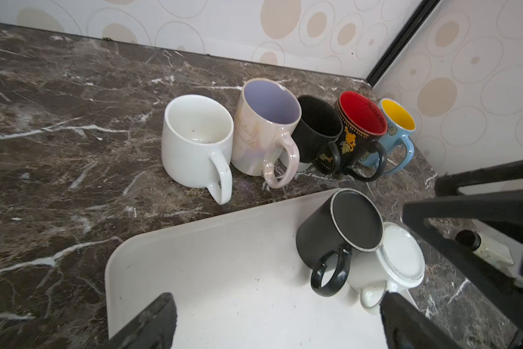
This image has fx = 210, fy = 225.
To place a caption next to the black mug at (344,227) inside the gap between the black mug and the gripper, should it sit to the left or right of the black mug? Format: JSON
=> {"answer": "left"}
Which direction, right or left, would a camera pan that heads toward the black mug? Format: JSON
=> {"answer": "right"}
